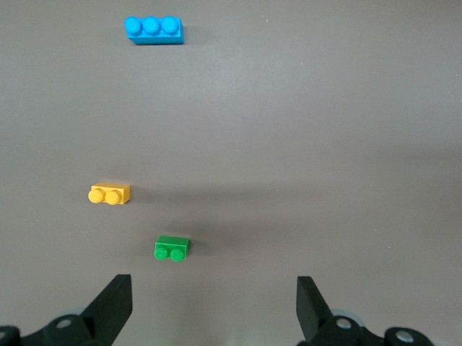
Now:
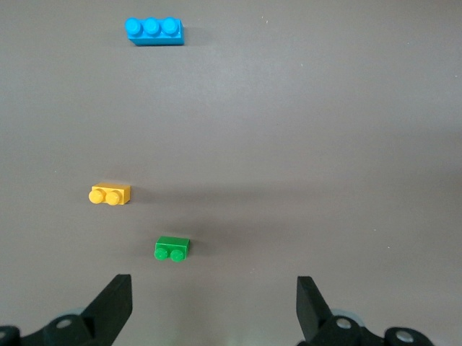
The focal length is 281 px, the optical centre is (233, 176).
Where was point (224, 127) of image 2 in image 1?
[224, 127]
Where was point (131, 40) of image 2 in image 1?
[130, 38]
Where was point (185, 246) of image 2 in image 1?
[184, 246]
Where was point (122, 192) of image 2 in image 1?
[121, 191]
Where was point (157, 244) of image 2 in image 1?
[156, 244]
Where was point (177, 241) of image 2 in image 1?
[176, 240]
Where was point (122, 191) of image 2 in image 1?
[121, 190]
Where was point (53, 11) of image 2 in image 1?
[52, 10]
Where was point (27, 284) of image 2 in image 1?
[26, 284]
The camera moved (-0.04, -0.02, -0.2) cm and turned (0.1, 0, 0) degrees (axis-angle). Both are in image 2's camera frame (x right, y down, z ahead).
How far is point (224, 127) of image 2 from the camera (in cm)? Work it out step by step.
Same point in image 1: (224, 127)
Lens distortion: small
With the camera's turn undone = (224, 127) rotated by (-0.1, 0, 0) degrees = (224, 128)
Shift in y = 128 - 127 = 1 px, too small to triangulate
Depth ≈ 55.7 cm
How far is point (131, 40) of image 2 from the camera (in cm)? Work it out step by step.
Same point in image 1: (130, 38)
Lens distortion: small
With the camera's turn undone = (130, 38) rotated by (-0.1, 0, 0) degrees = (130, 39)
Shift in x = 130 - 131 = -1 px, too small to triangulate
Depth ≈ 49.9 cm
